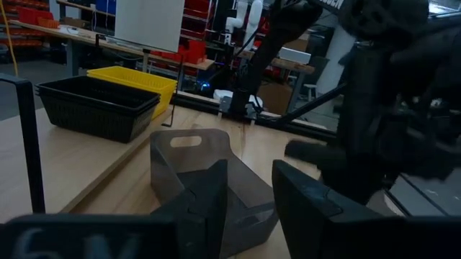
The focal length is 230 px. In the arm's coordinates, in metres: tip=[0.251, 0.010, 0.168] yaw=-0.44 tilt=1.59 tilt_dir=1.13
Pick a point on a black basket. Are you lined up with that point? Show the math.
Black basket: at (97, 107)
Where the gripper would land if lowered vertically: below the image
Offset right in the image ~ -0.199 m
Offset up in the image ~ 0.237 m
Image right, in the arm's axes = (cos(yaw), sin(yaw)) = (cos(-0.44), sin(-0.44)) = (0.905, -0.426)
Image up, in the arm's axes = (-sin(yaw), cos(yaw)) = (0.426, 0.905)
Move = offset right * image right + offset up * image up = -0.199 * (0.905, -0.426) + 0.237 * (0.426, 0.905) = (-0.079, 0.299) m
New position = tip + move = (0.251, 0.010) + (-0.079, 0.299) = (0.172, 0.309) m
Distance to move = sqrt((-0.079)**2 + 0.299**2) = 0.309 m
Lined up (within 0.02 m)? 0.309 >= 0.02, so no
